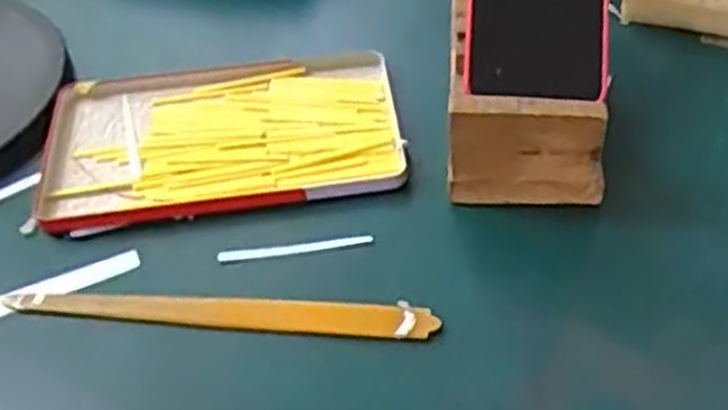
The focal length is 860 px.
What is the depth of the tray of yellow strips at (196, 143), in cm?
51.4
